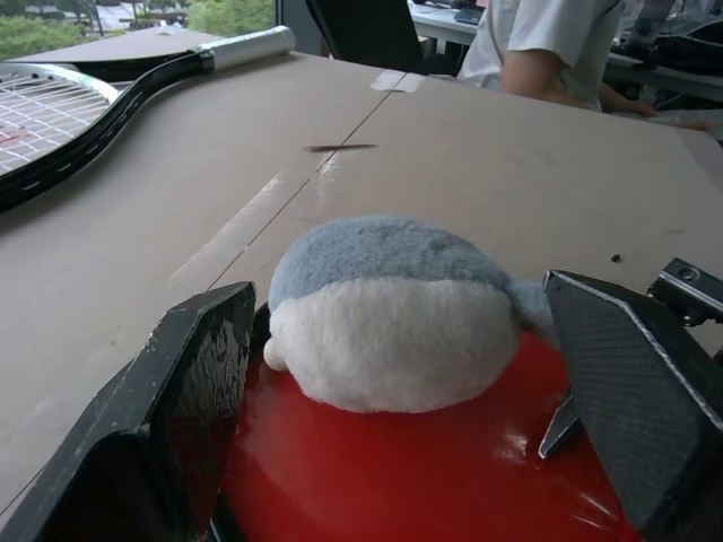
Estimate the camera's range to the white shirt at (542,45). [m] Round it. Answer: The depth is 0.75 metres.
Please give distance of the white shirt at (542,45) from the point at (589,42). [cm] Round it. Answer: It's about 14 centimetres.
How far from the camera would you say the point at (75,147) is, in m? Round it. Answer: It's roughly 0.29 metres from the lens.
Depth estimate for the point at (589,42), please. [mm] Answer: Around 818 millimetres.
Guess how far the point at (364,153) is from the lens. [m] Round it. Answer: 0.36 metres from the camera.
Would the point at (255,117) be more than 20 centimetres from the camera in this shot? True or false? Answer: True
